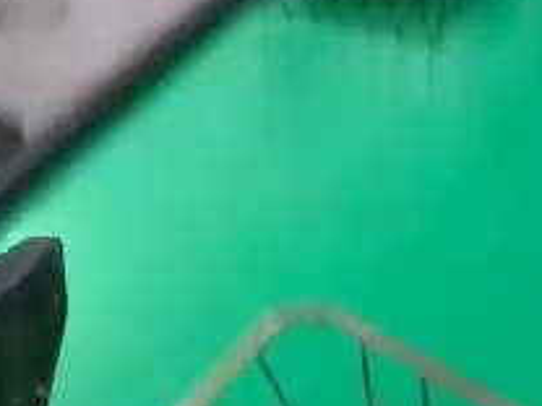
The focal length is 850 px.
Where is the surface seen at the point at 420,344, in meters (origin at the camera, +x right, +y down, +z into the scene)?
(0.074, 0.069, 0.422)

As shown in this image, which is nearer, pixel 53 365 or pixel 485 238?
pixel 53 365

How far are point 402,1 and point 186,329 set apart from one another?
0.305 meters

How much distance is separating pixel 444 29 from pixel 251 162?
172 millimetres

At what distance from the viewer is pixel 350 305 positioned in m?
0.448

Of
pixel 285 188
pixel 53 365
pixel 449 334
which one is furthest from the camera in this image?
pixel 285 188

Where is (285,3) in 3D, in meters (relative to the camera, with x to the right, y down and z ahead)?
(0.011, -0.158, 0.655)

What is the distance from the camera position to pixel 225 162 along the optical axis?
21.60 inches

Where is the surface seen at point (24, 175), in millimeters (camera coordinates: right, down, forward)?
(-168, -20, 580)

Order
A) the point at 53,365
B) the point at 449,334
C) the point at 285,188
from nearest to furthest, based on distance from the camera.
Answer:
the point at 53,365 < the point at 449,334 < the point at 285,188

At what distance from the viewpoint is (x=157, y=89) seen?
62.1 cm

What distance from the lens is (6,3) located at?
2666 millimetres

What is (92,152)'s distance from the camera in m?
0.590

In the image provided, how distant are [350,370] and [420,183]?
5.05 inches

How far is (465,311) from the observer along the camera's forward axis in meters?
0.428

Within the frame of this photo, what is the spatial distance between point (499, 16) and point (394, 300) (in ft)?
0.814

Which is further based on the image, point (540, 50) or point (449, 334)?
point (540, 50)

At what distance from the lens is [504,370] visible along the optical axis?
40.1 centimetres

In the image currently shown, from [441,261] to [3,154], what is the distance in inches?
70.66

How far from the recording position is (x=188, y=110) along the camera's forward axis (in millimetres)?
595

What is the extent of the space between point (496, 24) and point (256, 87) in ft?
0.570

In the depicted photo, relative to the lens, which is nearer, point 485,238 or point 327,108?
point 485,238

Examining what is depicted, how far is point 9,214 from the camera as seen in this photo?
566mm
